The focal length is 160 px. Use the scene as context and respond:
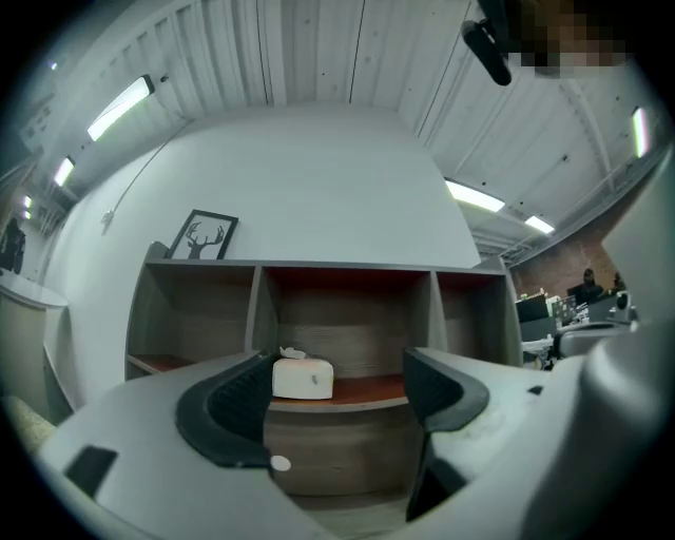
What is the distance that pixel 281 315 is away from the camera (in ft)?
1.133

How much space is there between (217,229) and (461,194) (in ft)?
7.186

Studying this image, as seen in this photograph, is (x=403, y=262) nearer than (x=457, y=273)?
No

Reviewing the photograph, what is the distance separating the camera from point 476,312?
380 mm

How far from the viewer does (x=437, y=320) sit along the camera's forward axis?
244 millimetres

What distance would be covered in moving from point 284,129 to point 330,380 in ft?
3.775

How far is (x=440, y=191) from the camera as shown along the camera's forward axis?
61.1 cm

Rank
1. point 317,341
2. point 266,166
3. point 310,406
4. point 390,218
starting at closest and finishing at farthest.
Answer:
point 310,406, point 317,341, point 390,218, point 266,166

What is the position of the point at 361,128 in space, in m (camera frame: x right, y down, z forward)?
(0.143, -0.883, 0.798)

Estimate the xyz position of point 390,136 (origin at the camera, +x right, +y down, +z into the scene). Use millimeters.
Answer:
(325, -824, 792)

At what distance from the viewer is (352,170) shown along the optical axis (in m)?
0.592

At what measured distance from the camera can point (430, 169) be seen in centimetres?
68.3

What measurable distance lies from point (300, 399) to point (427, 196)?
29.83 inches

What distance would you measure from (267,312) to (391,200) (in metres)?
0.536

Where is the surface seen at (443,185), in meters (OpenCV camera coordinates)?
(0.511, -0.409, 0.639)

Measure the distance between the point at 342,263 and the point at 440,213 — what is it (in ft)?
1.739

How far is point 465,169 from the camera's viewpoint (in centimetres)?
147.3

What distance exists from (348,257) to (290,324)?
0.741ft

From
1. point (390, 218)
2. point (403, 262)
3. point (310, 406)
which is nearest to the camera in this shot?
point (310, 406)

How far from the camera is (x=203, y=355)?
0.274 meters

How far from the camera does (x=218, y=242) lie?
14.93 inches

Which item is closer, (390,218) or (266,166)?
(390,218)

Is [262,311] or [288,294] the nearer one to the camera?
[262,311]
